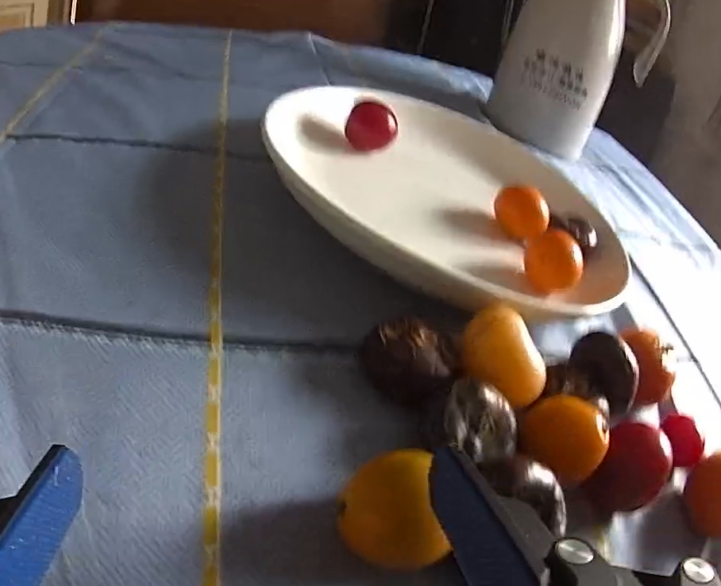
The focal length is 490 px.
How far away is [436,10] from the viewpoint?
1.111 metres

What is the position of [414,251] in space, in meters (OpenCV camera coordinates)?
(0.023, -0.018, 0.208)

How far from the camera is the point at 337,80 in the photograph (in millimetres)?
515

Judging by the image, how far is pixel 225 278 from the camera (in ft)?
0.719

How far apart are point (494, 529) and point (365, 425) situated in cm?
10.2

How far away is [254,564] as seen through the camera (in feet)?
0.420

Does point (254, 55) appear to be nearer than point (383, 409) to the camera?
No

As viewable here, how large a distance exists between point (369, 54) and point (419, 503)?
66.0 centimetres

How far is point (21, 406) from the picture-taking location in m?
0.136

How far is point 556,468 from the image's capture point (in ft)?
0.552

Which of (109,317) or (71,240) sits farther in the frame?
(71,240)

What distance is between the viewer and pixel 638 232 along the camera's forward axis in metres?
0.470

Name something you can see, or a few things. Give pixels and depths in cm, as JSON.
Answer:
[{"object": "white jug", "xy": [564, 63], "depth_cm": 49.0}, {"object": "yellow-orange fruit", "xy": [393, 507], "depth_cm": 12.7}, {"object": "red fruit", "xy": [371, 126], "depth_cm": 33.0}, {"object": "white plate", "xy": [389, 213], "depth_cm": 29.5}]

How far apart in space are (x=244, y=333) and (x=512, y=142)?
0.312m

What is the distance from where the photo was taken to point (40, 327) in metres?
0.164

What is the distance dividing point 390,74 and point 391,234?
0.408 meters

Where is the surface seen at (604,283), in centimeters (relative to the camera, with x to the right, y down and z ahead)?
(15.7, -0.8, 28.4)

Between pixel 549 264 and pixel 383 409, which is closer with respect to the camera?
pixel 383 409
